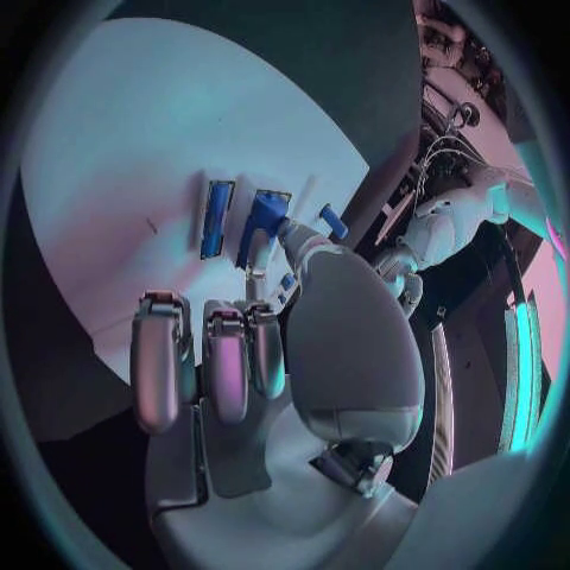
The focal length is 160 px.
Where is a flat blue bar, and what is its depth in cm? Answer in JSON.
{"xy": [217, 219], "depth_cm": 10.4}
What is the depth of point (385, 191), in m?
0.411
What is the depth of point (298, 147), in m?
0.119
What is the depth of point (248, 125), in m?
0.083
